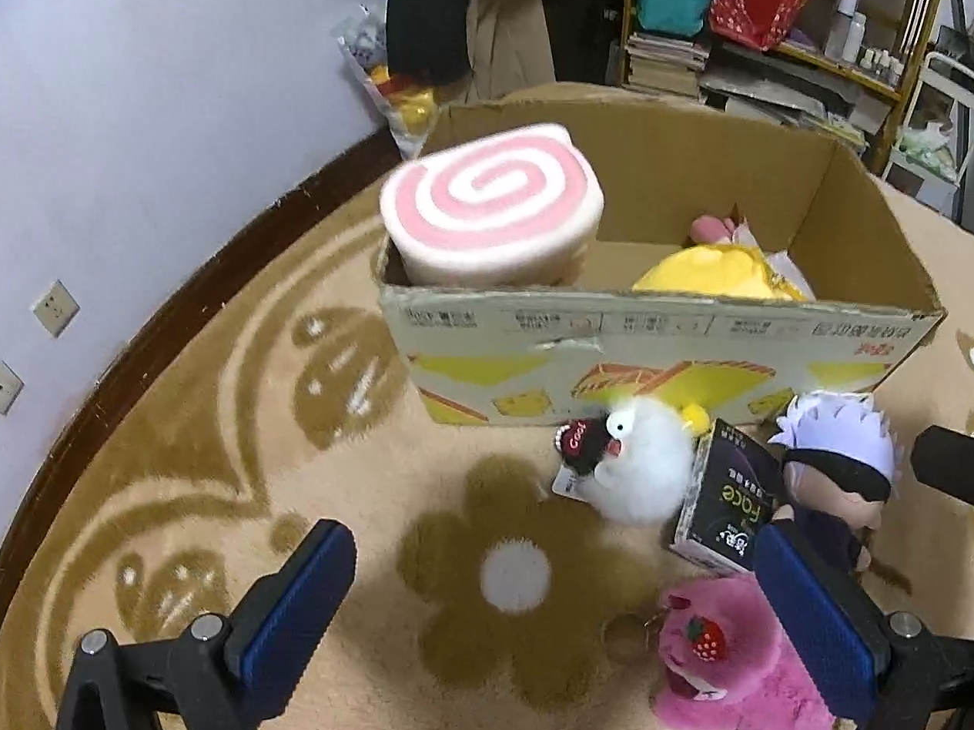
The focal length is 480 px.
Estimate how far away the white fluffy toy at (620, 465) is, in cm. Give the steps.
True size ≈ 5.6 cm
Edges: (610, 521), (634, 397)
Size in the image = √((634 - 610)² + (521 - 397)²) = 126 px
Depth = focal length × true size / size in the image = 480 × 5.6 / 126 = 21.3 cm
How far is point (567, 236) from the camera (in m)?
0.147
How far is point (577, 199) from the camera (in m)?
0.148
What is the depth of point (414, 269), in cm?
14.9
